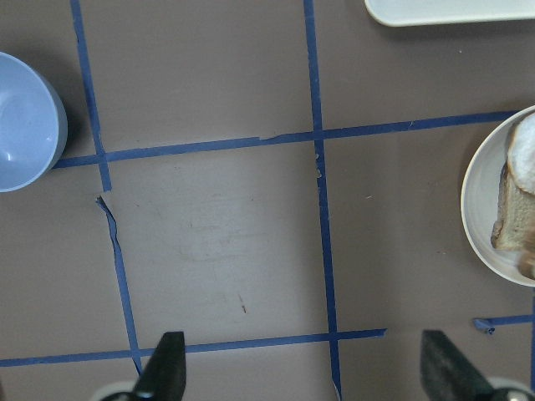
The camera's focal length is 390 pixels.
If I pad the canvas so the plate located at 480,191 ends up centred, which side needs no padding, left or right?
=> Left.
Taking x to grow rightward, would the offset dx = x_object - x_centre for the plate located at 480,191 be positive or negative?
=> Positive.
